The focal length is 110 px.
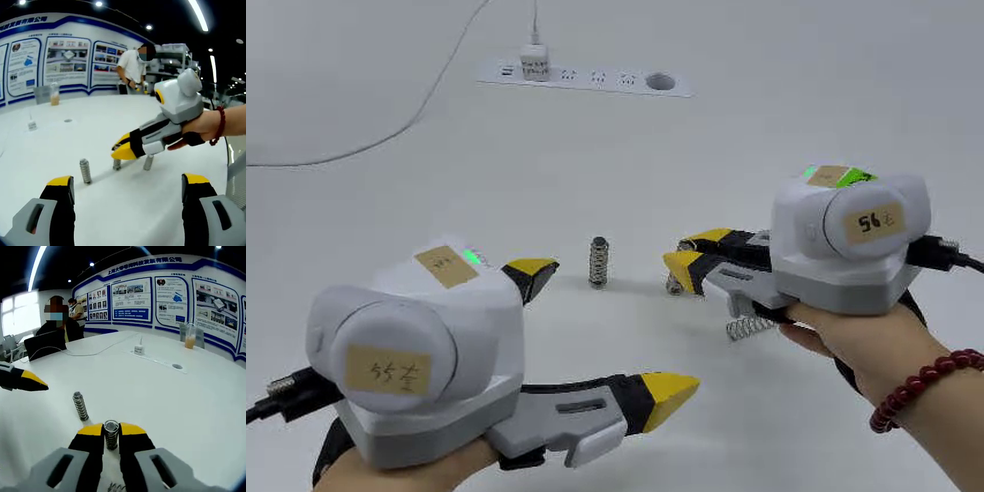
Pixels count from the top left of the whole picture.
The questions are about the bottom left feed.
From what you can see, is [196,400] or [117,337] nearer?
[196,400]

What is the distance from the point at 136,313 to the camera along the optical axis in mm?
2224

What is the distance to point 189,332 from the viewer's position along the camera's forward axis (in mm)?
591

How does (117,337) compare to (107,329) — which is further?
(107,329)

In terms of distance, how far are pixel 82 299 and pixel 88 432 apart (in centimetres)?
438.0

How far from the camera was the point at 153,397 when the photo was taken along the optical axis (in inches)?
8.83

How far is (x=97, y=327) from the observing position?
129.60 inches

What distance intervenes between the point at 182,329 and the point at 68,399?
58.75 inches

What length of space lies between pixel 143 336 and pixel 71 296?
15.390 feet

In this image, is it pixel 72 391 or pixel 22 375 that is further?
pixel 72 391

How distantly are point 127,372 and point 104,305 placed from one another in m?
3.069

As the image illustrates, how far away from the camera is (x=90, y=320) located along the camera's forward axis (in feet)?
10.936

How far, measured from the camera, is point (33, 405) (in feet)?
0.557

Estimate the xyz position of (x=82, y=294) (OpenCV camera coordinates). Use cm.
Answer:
(-140.8, -279.3, 311.6)

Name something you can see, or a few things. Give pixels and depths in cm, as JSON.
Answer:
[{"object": "small grey metal coil spring", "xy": [111, 434], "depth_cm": 9.7}]

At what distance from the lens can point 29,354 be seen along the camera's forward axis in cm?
39.5

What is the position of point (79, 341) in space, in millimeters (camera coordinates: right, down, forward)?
(-307, -202, 703)

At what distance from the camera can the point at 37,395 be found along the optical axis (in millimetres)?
199
